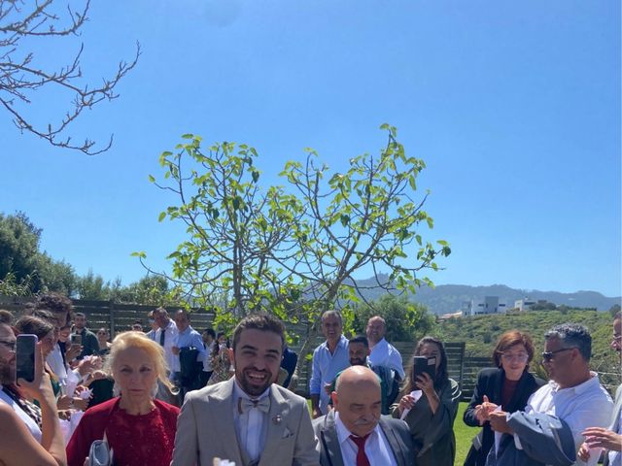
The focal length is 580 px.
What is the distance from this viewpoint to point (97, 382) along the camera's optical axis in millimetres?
6469

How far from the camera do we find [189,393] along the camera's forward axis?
2783 millimetres

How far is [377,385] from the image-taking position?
3.10m

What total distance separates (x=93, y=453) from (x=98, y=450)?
4 centimetres

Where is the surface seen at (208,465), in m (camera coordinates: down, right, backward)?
(1.05, -0.46, -2.62)

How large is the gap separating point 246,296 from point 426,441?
279cm

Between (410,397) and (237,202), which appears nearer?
(410,397)

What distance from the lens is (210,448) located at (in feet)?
8.64

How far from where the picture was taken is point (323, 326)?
6.59 meters

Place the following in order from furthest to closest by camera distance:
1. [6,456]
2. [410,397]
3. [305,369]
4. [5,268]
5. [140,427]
[5,268], [305,369], [410,397], [140,427], [6,456]

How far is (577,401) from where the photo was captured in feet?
11.9

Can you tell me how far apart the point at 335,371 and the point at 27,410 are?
4.30 metres

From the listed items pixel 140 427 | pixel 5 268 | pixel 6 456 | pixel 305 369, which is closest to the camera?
pixel 6 456

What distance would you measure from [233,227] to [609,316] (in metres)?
27.8

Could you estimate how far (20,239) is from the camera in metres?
22.2

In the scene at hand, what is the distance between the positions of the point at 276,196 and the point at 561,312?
39579mm

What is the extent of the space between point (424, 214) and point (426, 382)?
7.40 feet

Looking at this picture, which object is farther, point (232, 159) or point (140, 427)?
point (232, 159)

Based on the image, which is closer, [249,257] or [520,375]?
[520,375]

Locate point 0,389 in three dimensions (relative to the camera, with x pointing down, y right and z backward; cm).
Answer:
(72, -143, -266)

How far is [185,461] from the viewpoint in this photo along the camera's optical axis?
263 cm

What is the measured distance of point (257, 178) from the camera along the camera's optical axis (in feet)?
20.1

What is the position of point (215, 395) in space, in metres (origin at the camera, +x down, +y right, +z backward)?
(0.77, -0.45, -2.73)
